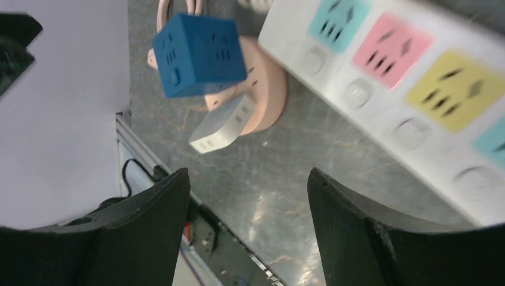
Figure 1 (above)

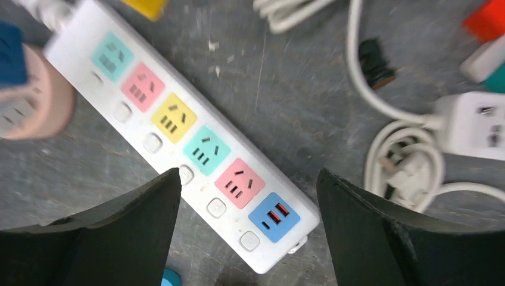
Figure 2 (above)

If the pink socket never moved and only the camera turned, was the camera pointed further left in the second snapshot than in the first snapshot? no
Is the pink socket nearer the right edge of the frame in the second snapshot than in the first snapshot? no
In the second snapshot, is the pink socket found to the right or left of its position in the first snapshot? left
